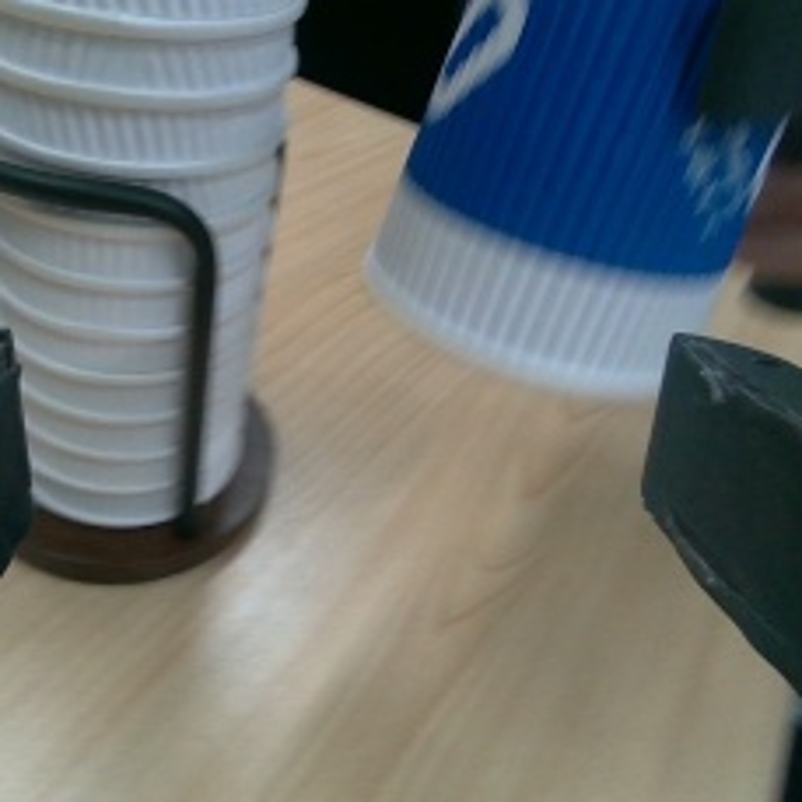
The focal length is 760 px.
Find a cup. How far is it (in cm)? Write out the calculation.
Location: (576, 190)
Edges: (433, 99), (744, 218)
Size in the image = sqrt((744 - 433)^2 + (218 - 99)^2) = 333 px
Actual size ≈ 6.2 cm
Distance from the camera = focal length * actual size / size in the image = 760 * 6.2 / 333 = 14.2 cm
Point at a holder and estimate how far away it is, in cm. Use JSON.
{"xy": [82, 551], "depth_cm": 23.0}
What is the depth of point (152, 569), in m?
0.234
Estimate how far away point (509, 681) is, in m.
0.231
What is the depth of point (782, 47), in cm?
11.4
